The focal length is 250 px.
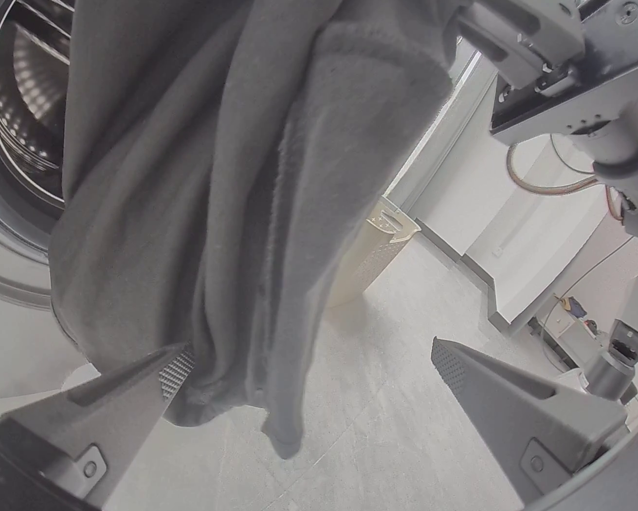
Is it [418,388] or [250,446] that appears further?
[418,388]

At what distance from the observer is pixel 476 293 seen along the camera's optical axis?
1950 mm

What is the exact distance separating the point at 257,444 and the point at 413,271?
4.466 feet

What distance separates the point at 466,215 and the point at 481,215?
0.458 feet

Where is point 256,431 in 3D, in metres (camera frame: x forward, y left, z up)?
(0.458, 0.120, -0.361)

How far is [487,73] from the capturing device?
1545 millimetres

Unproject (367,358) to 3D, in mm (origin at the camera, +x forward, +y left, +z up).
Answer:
(790, -155, -330)

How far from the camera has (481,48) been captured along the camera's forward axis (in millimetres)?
78

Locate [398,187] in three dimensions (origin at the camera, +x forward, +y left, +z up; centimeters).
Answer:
(205.8, -68.2, 56.8)

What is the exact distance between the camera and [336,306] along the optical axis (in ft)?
2.941

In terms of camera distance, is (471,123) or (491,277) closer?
(471,123)

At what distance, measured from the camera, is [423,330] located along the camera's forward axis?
3.589 feet

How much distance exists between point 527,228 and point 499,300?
1007 mm

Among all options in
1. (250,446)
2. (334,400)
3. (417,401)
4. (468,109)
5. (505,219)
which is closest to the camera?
(250,446)

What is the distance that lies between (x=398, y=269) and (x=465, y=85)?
1.573 metres

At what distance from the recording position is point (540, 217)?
2.005 m

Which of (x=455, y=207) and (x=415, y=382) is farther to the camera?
(x=455, y=207)

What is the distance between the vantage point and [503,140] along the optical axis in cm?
11.9

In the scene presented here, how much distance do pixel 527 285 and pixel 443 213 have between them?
107.2cm

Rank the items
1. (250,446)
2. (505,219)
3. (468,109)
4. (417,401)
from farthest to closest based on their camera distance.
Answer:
(505,219) → (468,109) → (417,401) → (250,446)

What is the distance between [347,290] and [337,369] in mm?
254

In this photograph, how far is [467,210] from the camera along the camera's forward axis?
217.6 centimetres

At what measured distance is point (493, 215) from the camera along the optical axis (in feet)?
6.826
